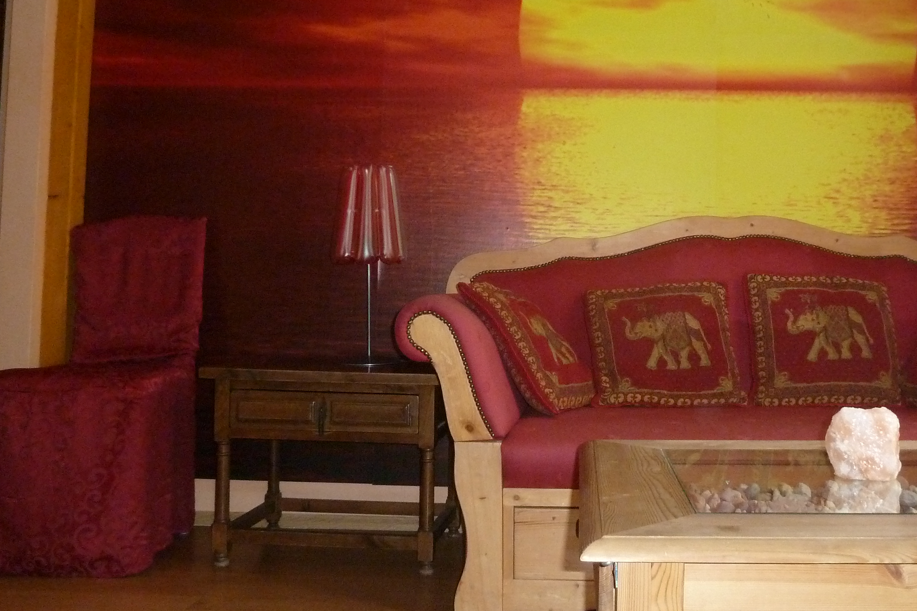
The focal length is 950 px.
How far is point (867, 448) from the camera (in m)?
1.367
